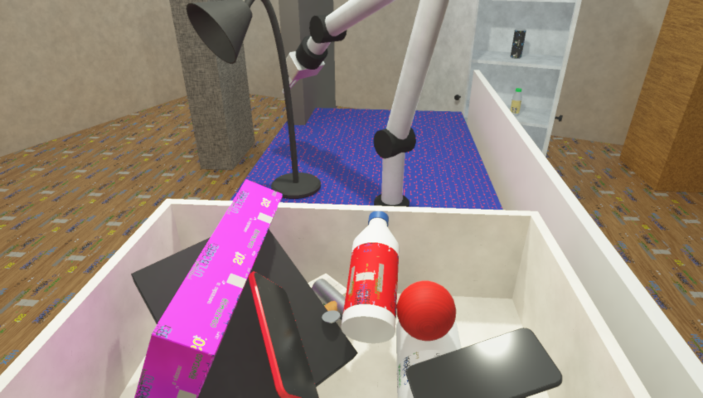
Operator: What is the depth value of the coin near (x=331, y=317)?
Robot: 566 mm
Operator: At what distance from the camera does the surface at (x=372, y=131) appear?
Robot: 1500 mm
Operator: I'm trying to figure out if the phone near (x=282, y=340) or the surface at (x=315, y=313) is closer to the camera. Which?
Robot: the phone near (x=282, y=340)
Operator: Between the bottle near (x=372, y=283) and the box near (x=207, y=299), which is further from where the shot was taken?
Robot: the bottle
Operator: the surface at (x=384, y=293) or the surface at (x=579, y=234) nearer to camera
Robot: the surface at (x=384, y=293)
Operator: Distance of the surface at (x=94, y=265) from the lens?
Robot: 2041 mm
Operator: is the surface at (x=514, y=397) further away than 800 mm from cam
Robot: no
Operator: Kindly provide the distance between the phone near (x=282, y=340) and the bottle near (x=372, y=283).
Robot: 123 mm
